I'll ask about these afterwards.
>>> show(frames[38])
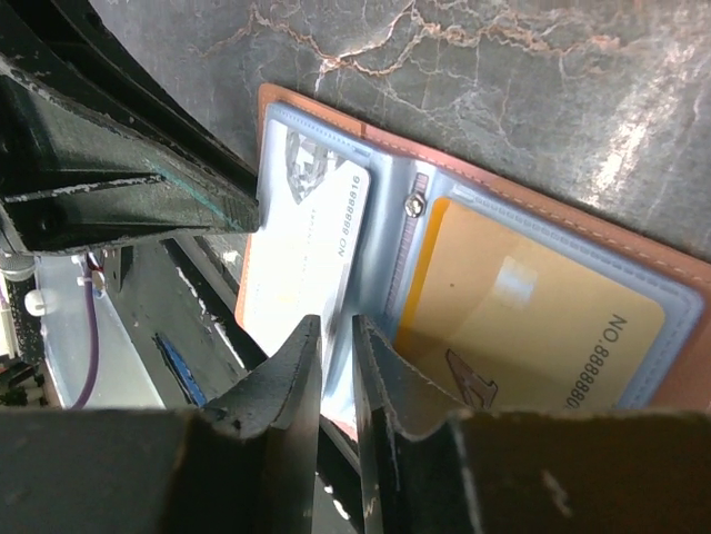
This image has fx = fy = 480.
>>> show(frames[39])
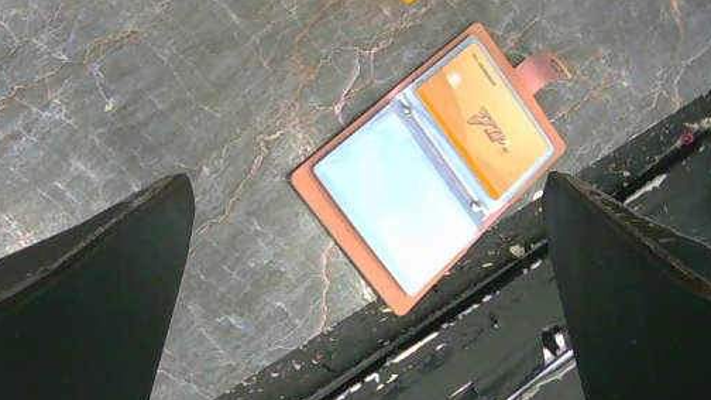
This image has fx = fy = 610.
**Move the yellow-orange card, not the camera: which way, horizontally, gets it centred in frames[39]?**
Left

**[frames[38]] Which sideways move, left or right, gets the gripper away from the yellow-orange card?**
Left

